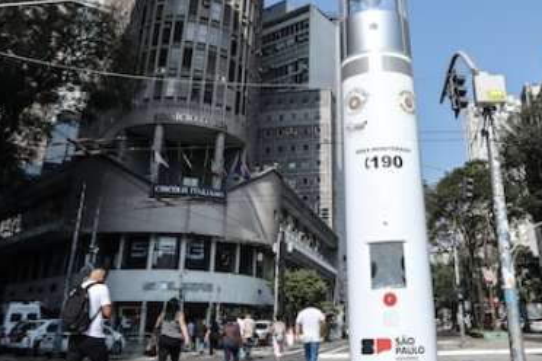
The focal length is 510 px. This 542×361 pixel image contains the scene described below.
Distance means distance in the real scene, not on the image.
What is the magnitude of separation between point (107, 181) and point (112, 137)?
16.7 feet

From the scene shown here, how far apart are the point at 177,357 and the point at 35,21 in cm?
2311

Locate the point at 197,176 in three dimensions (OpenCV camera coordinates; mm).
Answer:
(-6431, -592, 48791)

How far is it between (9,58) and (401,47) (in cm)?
2648

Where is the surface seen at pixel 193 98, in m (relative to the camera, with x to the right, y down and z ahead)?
(-6.33, -7.14, 43.99)

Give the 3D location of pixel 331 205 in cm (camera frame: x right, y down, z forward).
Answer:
(984, 372, 8035)

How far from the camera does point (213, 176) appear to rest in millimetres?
46687

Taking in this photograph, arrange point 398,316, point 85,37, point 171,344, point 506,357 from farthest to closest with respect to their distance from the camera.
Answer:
point 85,37 → point 506,357 → point 171,344 → point 398,316

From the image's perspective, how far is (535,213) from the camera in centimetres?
4554

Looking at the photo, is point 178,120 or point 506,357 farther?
point 178,120

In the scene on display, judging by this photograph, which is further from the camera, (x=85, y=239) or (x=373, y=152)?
(x=85, y=239)

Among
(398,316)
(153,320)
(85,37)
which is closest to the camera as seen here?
(398,316)

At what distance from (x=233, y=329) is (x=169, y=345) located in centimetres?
394

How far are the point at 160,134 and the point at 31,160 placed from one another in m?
10.6

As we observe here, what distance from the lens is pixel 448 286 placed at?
256ft

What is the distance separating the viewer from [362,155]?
4.33 metres

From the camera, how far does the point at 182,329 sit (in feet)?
41.9

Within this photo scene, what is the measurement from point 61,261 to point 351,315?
47.7 metres

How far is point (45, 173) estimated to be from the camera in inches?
2051

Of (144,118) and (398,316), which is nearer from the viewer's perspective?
(398,316)

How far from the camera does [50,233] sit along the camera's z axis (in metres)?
47.5

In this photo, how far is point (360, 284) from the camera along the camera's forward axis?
4144mm

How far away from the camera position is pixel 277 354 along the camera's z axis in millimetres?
20377
